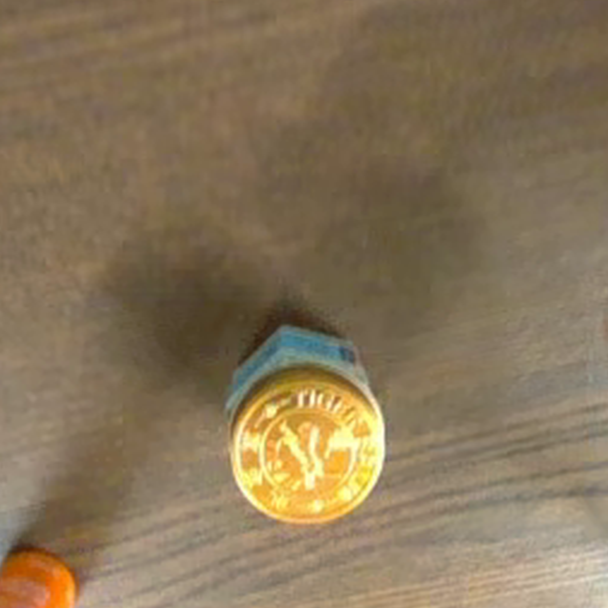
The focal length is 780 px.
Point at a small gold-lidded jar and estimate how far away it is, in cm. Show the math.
Pixel: (306, 433)
Opposite edges: (231, 425), (383, 425)
Apparent span = 383 - 231 = 152 px
Real span ≈ 3.8 cm
Distance = focal length * real span / apparent span = 780 * 3.8 / 152 = 19.5 cm
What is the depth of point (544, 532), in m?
0.253
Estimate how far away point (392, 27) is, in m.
0.233
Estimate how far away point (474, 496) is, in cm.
25.2
